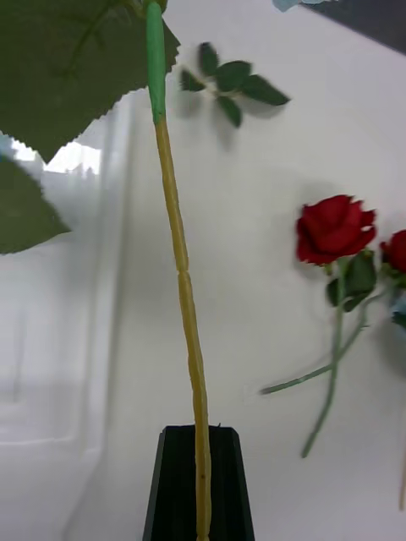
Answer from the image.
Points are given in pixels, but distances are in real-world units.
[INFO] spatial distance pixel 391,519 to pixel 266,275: 36.4 cm
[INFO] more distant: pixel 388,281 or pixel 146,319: Pixel 388,281
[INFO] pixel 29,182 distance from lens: 28.5 cm
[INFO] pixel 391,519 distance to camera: 42.6 cm
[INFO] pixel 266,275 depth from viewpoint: 37.9 cm
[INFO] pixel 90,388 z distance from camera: 29.8 cm
